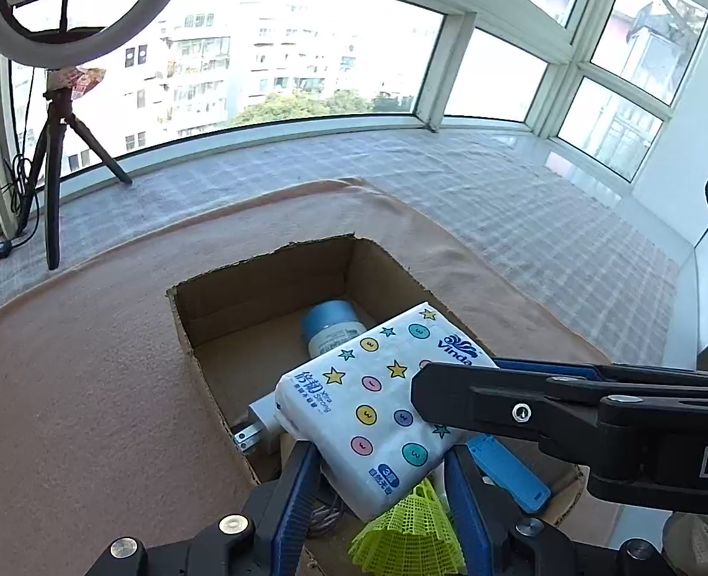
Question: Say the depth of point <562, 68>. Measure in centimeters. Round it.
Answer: 113

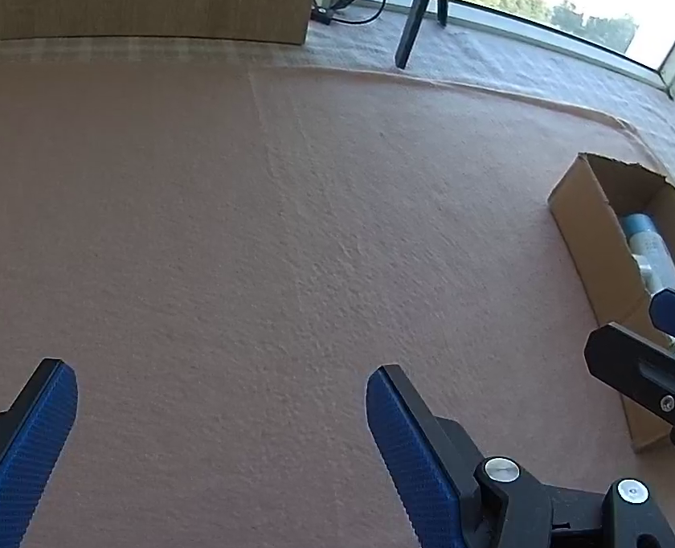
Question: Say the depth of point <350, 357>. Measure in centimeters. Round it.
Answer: 30

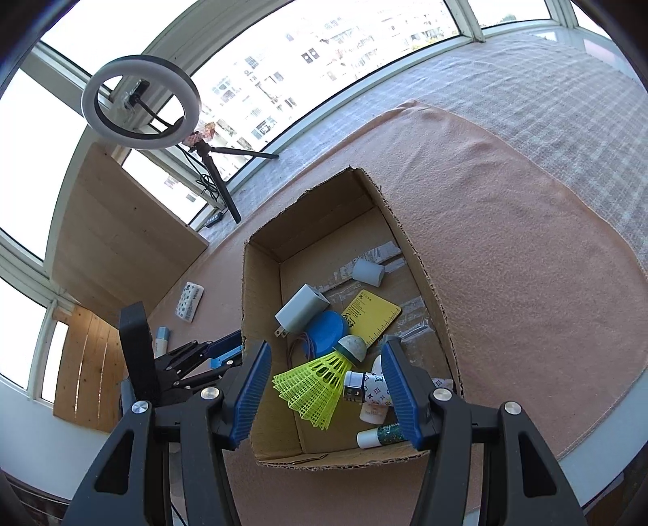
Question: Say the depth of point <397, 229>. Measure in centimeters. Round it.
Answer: 20

